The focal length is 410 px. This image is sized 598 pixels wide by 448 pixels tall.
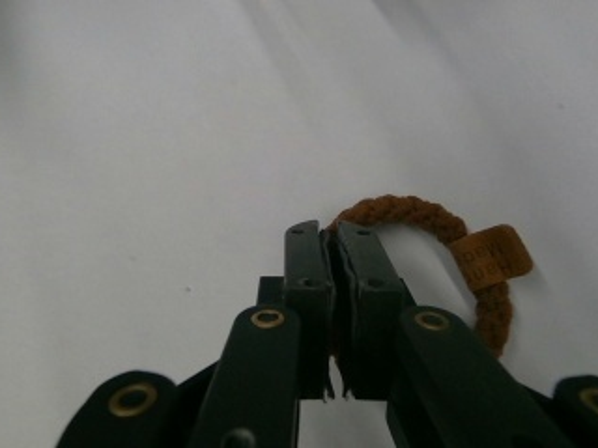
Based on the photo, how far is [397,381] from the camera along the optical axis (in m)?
0.071

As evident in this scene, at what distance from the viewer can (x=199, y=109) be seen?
143 millimetres

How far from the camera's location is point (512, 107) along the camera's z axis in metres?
0.127

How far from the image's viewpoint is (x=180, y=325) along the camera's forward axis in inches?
4.85

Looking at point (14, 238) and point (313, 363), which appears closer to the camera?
point (313, 363)

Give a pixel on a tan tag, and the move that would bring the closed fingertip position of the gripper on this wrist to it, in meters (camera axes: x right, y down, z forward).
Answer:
[492,256], offset (0.037, 0.001, -0.022)

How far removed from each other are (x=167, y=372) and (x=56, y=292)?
4.8 cm

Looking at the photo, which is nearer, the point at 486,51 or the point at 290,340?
the point at 290,340

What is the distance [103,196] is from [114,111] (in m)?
0.034

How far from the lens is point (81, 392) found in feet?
0.400

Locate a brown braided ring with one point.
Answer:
[412, 213]

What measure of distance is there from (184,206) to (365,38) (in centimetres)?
8.5

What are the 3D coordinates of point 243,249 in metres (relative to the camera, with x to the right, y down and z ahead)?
(-0.017, 0.008, 0.127)

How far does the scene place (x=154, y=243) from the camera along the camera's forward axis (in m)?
0.132

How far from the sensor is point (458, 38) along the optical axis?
0.445ft

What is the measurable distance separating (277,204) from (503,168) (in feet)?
0.225

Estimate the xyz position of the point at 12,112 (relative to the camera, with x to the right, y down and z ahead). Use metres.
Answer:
(-0.113, -0.044, 0.154)

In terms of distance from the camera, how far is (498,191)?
0.395 ft

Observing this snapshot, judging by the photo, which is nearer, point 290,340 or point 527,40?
point 290,340
